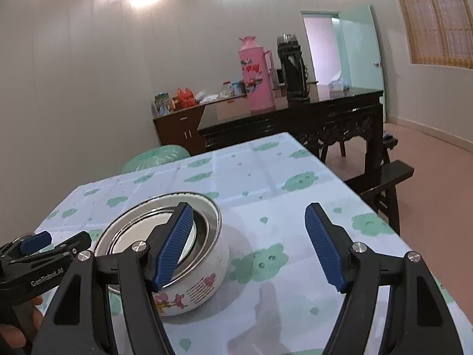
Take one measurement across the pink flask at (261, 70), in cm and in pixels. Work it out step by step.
Actual span ≈ 14.6 cm
Edges: (242, 74), (273, 69)
Apparent span = √((273 − 242)² + (74 − 69)²) = 31 px
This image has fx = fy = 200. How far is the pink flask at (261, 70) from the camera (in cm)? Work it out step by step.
Distance from the camera = focal length × actual span / apparent span = 200 × 14.6 / 31 = 94.2 cm
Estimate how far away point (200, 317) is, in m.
0.14
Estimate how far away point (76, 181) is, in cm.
83.5
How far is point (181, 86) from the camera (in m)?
2.73
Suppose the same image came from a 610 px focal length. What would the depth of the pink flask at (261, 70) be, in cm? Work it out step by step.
Distance from the camera = focal length × actual span / apparent span = 610 × 14.6 / 31 = 287.3 cm
